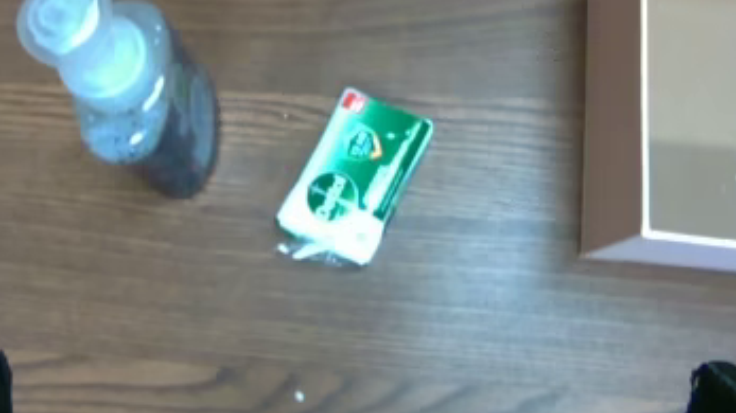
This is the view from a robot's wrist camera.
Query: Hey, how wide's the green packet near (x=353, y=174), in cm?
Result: Approximately 5.5 cm.
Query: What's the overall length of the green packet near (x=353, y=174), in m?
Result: 0.094 m or so.
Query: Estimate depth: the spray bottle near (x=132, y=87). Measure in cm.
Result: Somewhere near 30.6 cm.
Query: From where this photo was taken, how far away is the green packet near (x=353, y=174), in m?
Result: 0.377 m, roughly.
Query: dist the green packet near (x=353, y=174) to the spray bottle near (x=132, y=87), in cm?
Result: 12.8 cm or so.
